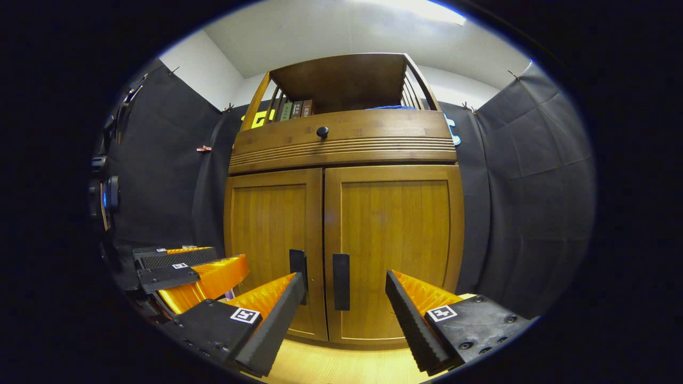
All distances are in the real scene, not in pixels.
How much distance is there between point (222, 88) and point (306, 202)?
5.765 ft

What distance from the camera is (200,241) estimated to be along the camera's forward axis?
2.269ft

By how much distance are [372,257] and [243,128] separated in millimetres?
536

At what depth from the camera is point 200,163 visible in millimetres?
757

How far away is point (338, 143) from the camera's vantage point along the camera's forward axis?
0.347 m

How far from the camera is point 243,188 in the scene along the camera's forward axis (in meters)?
0.366

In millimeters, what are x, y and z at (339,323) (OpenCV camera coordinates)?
(-8, 334, 291)

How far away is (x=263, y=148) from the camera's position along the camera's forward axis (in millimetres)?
377

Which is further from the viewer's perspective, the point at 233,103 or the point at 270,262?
the point at 233,103

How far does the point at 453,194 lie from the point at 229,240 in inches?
20.48

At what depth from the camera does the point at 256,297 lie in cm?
8.8

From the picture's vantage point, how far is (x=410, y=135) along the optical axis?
320 mm

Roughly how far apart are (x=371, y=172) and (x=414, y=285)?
0.821 feet

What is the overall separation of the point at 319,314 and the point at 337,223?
0.257 m

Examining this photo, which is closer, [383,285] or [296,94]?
[383,285]

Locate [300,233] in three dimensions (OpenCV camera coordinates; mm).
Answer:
(-87, 86, 334)

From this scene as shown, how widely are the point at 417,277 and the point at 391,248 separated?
91 mm

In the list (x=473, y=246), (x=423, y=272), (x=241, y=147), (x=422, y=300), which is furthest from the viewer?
(x=473, y=246)

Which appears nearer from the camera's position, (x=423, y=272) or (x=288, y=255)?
(x=423, y=272)

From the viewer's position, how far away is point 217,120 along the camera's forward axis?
0.873 m

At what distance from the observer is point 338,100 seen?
0.742 m

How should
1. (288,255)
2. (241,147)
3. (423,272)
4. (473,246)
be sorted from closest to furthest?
(423,272)
(288,255)
(241,147)
(473,246)

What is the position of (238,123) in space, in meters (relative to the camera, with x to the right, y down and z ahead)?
(-0.678, -0.537, 0.865)
